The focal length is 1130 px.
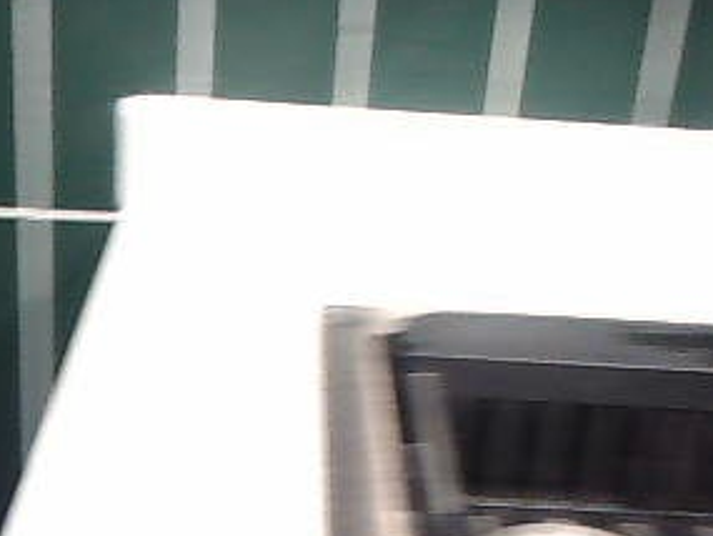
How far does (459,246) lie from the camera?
56.0cm

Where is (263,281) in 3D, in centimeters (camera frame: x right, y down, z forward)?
(-4.1, 0.6, 50.0)

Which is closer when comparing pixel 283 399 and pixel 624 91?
pixel 283 399

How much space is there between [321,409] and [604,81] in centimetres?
26.1

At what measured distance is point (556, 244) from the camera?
57.5cm

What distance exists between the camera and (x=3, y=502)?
0.639 meters

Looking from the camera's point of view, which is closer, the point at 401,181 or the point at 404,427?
the point at 404,427

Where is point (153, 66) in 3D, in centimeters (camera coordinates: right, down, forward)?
(-9.9, -9.9, 55.2)

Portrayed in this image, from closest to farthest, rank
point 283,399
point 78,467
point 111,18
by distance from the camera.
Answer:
1. point 78,467
2. point 283,399
3. point 111,18

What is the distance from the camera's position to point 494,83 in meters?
0.567

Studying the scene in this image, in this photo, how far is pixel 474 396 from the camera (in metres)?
0.446

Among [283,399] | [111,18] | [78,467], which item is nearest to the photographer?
[78,467]

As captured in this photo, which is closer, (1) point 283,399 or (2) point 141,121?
(1) point 283,399

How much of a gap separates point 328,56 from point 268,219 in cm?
8.7

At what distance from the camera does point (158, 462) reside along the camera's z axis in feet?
1.199

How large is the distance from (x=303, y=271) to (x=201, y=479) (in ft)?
0.566

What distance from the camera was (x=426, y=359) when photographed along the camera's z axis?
1.437 ft

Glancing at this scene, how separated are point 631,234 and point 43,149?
30.2 centimetres

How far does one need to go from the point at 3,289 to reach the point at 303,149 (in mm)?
173

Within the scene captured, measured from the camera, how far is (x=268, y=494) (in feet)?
1.160

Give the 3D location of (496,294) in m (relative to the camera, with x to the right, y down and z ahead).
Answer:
(0.064, 0.012, 0.514)

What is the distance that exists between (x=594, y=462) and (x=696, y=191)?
0.187m

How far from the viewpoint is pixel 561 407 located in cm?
45.0
